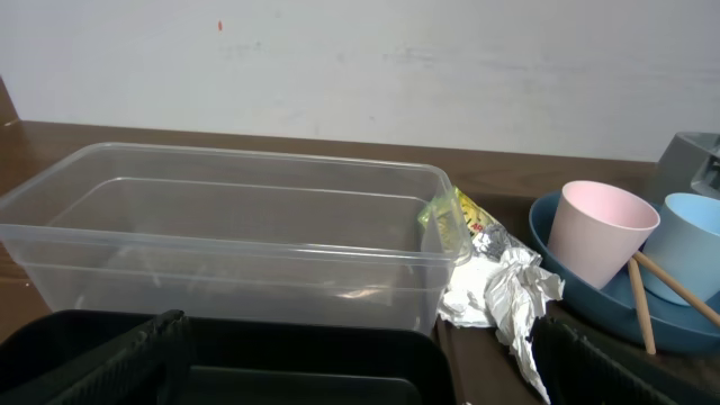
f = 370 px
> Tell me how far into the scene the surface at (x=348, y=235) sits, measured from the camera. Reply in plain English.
I'd say 367mm.
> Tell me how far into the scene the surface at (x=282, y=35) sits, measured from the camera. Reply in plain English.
I'd say 529mm.
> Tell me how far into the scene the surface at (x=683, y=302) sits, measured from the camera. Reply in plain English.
I'd say 329mm.
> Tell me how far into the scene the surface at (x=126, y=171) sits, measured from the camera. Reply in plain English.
I'd say 329mm.
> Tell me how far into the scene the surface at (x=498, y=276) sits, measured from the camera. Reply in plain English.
I'd say 297mm.
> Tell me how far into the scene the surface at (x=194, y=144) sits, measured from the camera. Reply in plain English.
I'd say 572mm.
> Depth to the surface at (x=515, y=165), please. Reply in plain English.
About 578mm from the camera.
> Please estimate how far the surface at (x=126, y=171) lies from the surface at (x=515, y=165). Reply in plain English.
About 521mm.
